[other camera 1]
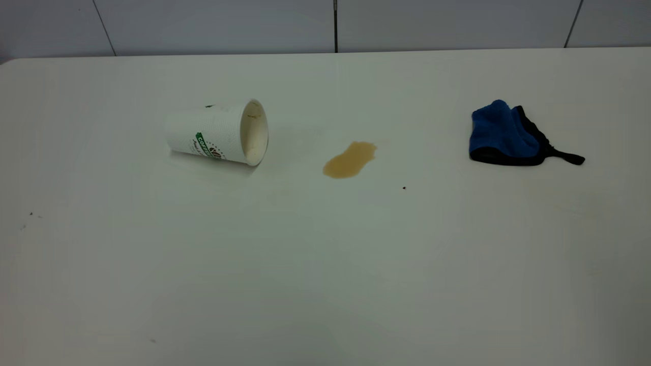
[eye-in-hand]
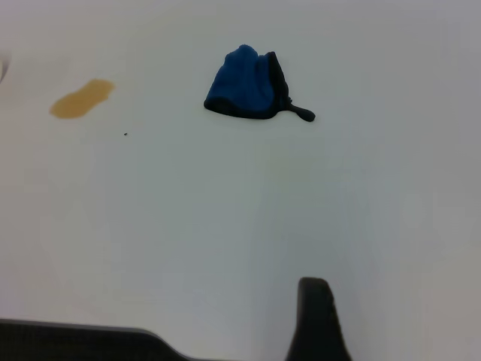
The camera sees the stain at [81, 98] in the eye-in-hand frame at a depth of 63 centimetres.
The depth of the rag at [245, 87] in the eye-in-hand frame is 62 centimetres.
